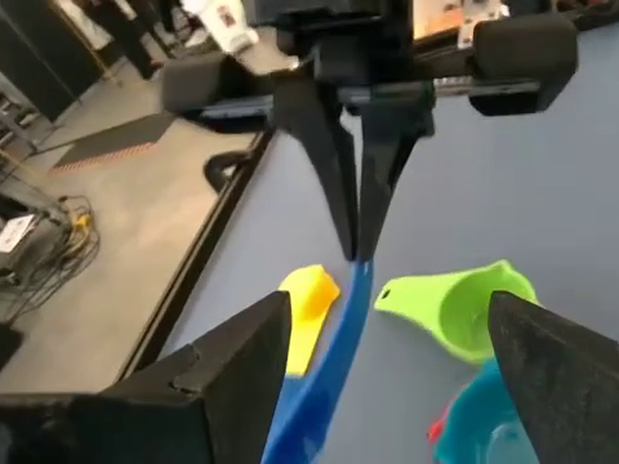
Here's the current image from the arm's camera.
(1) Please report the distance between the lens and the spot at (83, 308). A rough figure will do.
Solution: The depth is 230 centimetres.
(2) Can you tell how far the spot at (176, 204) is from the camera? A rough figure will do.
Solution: 259 centimetres or so.
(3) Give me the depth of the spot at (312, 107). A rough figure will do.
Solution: It's about 18 centimetres away.
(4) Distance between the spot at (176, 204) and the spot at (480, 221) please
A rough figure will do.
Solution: I'd say 244 centimetres.
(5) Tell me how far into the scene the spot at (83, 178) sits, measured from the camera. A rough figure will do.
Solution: Around 364 centimetres.
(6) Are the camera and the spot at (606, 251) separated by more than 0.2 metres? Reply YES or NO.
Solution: YES
